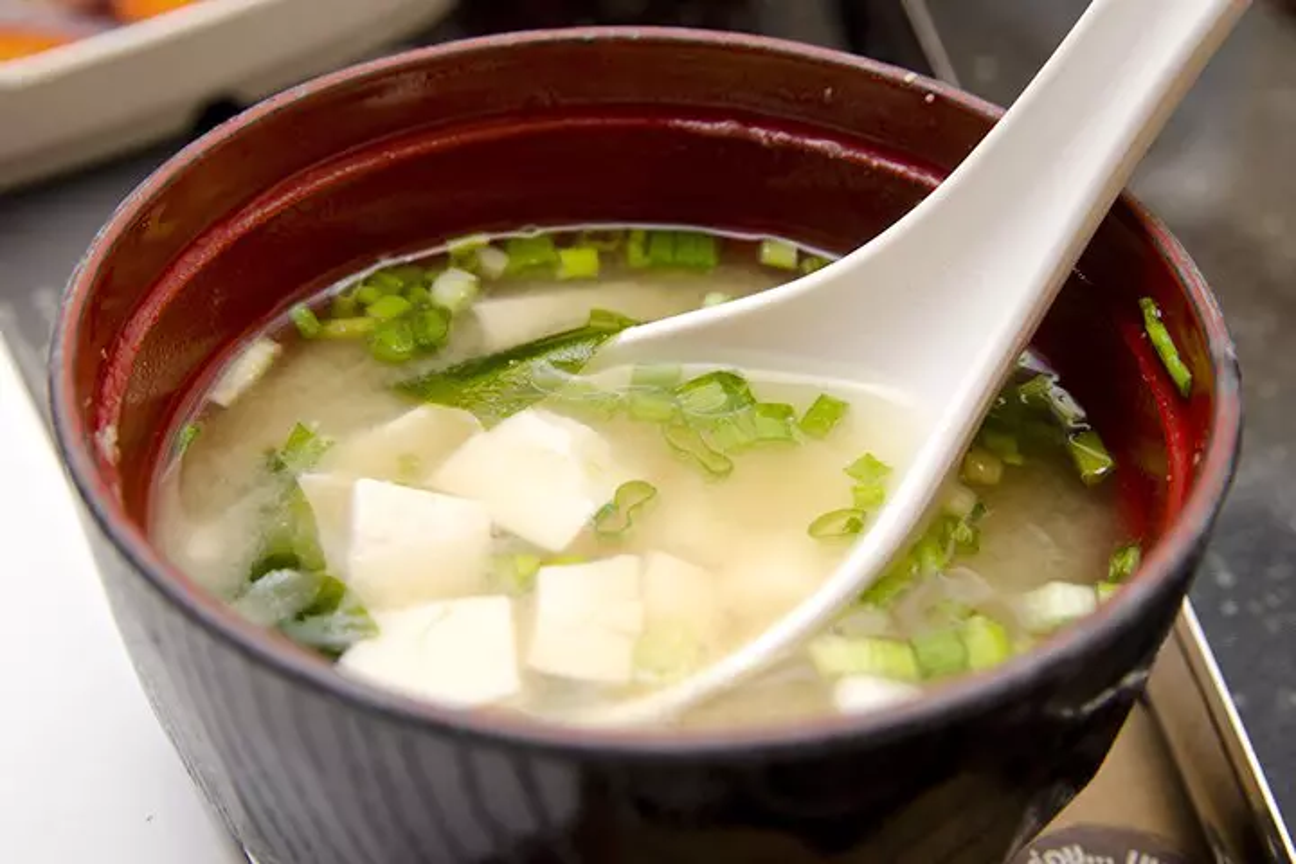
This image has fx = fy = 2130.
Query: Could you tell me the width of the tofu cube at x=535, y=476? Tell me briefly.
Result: It's about 0.016 meters across.
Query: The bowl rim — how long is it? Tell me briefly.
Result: Looks like 0.103 meters.
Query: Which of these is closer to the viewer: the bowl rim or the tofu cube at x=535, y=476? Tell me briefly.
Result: Closer: the bowl rim
